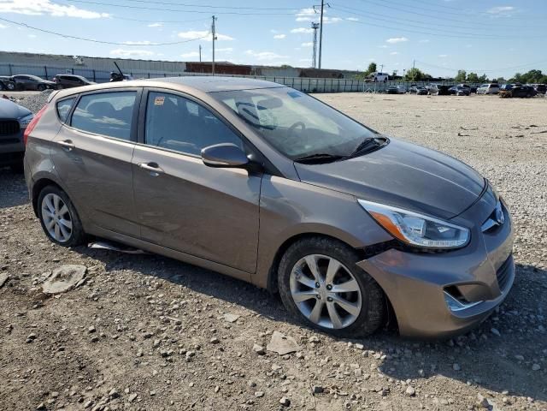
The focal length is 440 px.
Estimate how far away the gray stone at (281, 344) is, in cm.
296.0
